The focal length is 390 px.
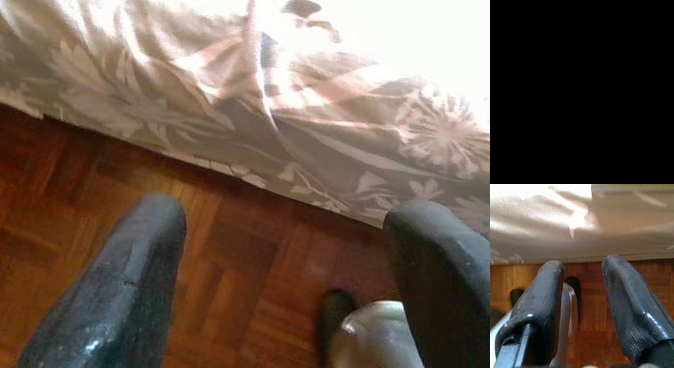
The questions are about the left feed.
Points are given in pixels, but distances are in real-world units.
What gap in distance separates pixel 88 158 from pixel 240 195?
31.7 cm

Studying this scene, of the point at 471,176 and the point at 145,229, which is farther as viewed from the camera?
the point at 471,176

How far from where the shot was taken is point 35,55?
1.309ft

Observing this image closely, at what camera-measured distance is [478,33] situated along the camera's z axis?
10.57 inches

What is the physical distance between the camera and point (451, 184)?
0.32 m

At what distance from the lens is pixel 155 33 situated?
324mm

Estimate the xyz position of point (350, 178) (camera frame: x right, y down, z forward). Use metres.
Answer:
(0.105, -0.005, 0.379)

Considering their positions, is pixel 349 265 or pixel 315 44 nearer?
pixel 315 44

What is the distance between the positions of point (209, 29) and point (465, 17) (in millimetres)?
191

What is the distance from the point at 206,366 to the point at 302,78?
56.6 centimetres

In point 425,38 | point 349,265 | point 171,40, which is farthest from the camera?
point 349,265

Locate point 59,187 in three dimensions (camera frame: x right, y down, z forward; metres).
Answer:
(-0.370, 0.007, 0.769)

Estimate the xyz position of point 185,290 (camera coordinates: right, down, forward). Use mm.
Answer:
(-110, 195, 696)

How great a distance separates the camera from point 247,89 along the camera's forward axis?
1.026 ft

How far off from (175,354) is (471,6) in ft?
2.18

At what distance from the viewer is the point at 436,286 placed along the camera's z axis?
0.244ft

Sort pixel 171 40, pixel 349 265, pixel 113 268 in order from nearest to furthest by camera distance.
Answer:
pixel 113 268 < pixel 171 40 < pixel 349 265

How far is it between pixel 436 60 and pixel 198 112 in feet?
0.67

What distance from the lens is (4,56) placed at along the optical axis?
432 millimetres

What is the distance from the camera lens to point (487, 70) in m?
0.27

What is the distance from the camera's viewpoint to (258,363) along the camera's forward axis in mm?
663

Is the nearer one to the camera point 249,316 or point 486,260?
point 486,260

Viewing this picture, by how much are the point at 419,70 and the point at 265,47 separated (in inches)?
4.58
